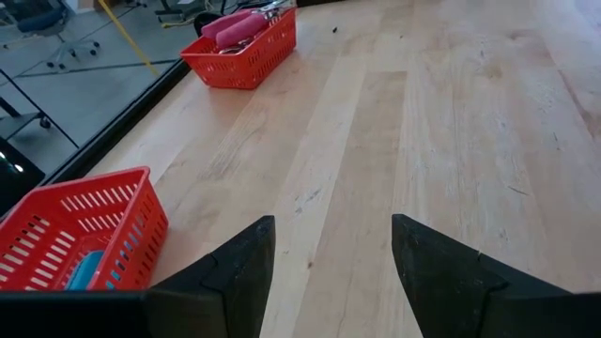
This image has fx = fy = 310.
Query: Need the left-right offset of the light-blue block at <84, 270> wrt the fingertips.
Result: 6.7 inches to the left.
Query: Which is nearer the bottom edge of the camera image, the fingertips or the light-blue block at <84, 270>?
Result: The light-blue block at <84, 270>.
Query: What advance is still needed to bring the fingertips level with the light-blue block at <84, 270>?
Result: About 3.3 inches.
